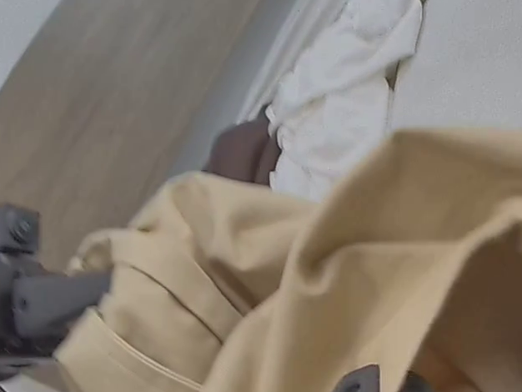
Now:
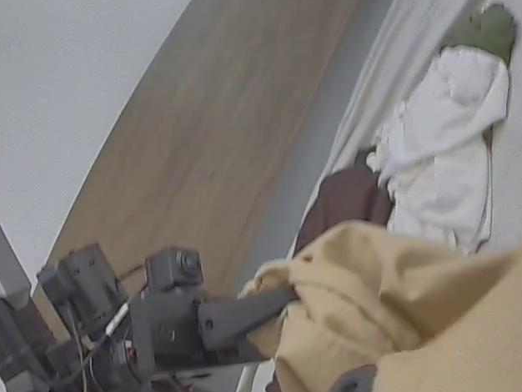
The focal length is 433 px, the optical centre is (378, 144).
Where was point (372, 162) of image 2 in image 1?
[269, 112]
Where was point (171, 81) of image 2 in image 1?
[76, 27]
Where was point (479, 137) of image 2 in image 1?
[381, 74]
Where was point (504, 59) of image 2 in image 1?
out of view
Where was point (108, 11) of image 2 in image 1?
out of view
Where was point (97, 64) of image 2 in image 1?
[1, 5]
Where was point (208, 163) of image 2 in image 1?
[107, 118]
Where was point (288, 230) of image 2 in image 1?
hidden
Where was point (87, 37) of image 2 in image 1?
out of view
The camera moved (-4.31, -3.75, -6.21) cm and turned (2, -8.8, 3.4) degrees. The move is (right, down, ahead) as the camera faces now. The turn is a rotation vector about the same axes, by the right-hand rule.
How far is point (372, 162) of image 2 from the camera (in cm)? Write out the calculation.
Same point in image 1: (269, 112)
Lens distortion: small
Without the rotation = (269, 112) rotated by (-2, 8.8, -3.4) degrees = (337, 132)
Disparity in x = 337 − 372 = -35 px
Pixels from centre = 337 − 378 = -41 px
Depth = (focal length × move right − pixels from centre × move ahead) / disparity = (433 × (-4.31) − (-41) × (-6.21)) / (-35) = (-1866.23 − 254.61) / (-35) = -2120.84 / (-35) = 60.6 cm
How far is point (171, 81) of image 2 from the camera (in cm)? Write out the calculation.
Same point in image 1: (76, 27)
Lens distortion: too large to triangulate
Depth ≈ 95.4 cm
